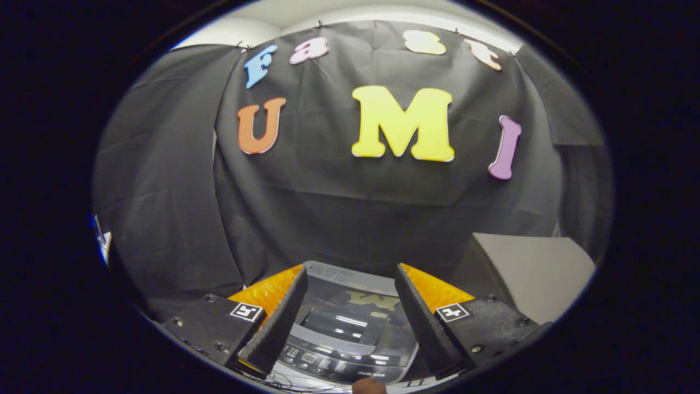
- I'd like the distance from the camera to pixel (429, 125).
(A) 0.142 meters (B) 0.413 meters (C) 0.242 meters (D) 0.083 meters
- B
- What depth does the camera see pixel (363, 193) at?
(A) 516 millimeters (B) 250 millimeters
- A
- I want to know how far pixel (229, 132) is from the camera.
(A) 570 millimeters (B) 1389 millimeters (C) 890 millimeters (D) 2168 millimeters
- A
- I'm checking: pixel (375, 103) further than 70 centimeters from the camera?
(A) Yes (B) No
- B
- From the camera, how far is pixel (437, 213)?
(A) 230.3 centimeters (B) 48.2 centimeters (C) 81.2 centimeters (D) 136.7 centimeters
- B
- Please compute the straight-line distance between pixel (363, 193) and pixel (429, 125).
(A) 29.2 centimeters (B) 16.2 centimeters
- A
